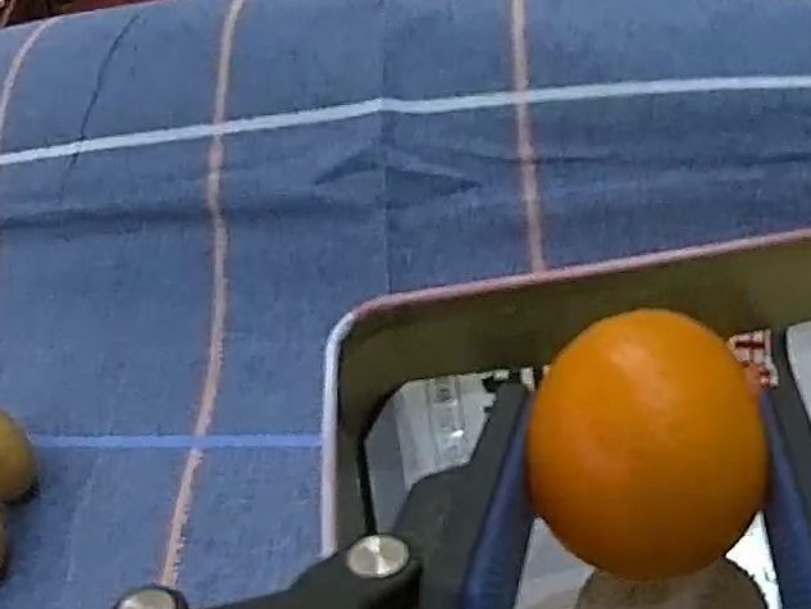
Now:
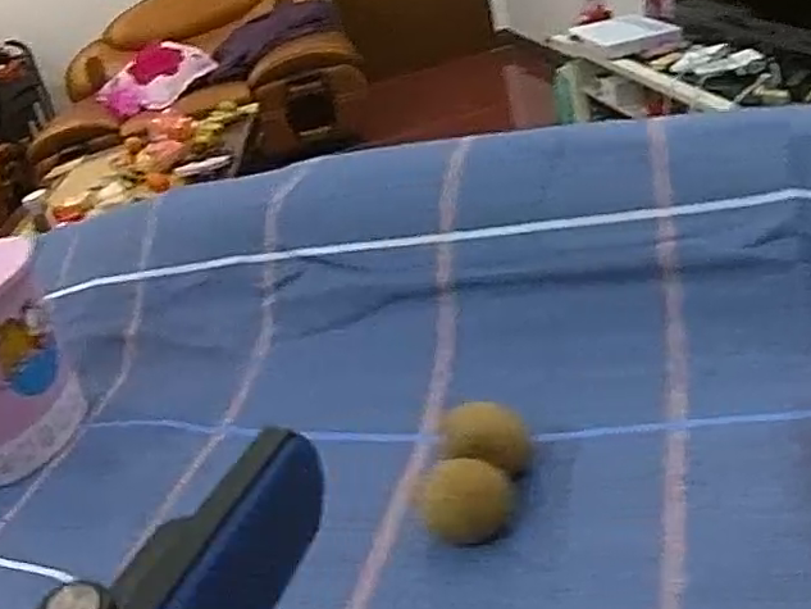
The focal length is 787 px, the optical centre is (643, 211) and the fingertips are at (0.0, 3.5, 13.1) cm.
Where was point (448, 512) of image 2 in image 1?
out of view
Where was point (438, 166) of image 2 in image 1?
[4, 64]
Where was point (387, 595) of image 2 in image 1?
out of view
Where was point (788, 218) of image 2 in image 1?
[370, 142]
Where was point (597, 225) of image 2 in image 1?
[144, 146]
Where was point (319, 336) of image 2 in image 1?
out of view
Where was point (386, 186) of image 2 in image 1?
out of view
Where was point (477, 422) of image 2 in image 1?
out of view
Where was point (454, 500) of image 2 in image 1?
out of view
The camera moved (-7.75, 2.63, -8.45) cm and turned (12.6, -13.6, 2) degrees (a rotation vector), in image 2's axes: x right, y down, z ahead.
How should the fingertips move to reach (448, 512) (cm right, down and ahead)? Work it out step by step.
Same point in image 1: out of view, so can't triangulate
Depth ≈ 20.9 cm
Right of the camera ≈ -5.6 cm
Down from the camera ≈ 8.6 cm
Offset = (right, down, depth) - fingertips = (-5.6, 8.6, 20.9) - (0.0, 3.5, 13.1) = (-5.6, 5.1, 7.8) cm
Between the fingers? no
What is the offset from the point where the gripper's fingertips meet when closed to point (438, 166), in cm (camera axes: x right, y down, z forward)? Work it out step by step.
Same point in image 1: (4, 64)
Lens distortion: too large to triangulate
Depth ≈ 33.6 cm
Right of the camera ≈ -9.0 cm
Down from the camera ≈ -2.0 cm
Offset = (right, down, depth) - fingertips = (-9.0, -2.0, 33.6) - (0.0, 3.5, 13.1) = (-9.0, -5.5, 20.5) cm
Between the fingers? no
